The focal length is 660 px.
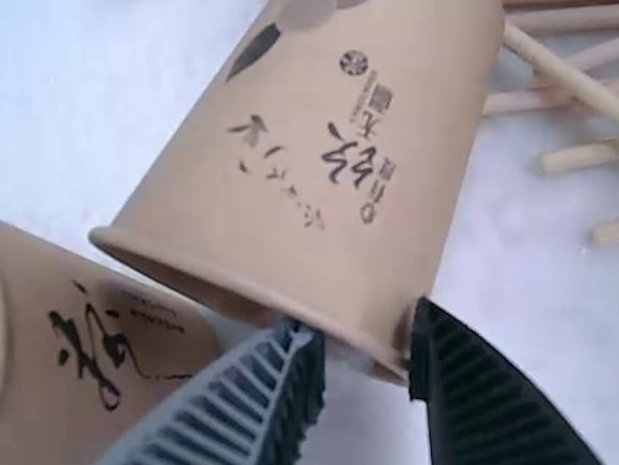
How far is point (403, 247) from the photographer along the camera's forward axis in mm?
123

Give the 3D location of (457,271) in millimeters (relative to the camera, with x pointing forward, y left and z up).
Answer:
(158, -35, -9)

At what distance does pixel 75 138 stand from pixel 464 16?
0.129 metres

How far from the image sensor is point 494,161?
15.8 centimetres

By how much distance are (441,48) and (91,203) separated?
0.396 feet

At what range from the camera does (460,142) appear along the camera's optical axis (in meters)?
0.138

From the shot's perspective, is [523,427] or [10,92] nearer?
[523,427]

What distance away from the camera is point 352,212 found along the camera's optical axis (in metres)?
0.116

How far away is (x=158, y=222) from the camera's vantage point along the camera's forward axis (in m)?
0.117

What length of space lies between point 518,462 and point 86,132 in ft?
0.538

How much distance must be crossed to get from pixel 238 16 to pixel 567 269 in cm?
11.4

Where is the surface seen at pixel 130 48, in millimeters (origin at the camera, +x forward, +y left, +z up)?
(205, 55, 56)

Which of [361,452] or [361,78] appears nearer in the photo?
[361,78]

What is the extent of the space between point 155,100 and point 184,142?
0.256 ft

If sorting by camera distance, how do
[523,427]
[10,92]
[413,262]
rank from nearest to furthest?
[523,427] < [413,262] < [10,92]

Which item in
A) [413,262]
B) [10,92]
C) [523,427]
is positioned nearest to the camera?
[523,427]

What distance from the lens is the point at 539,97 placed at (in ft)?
0.502

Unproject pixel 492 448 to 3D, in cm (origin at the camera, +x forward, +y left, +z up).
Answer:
(9.0, -2.5, -2.9)

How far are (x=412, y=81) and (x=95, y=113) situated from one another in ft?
0.395

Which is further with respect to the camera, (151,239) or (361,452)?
(361,452)

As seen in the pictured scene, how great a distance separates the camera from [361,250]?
11.8 cm

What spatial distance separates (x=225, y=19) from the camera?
0.633ft

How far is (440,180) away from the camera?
127 millimetres
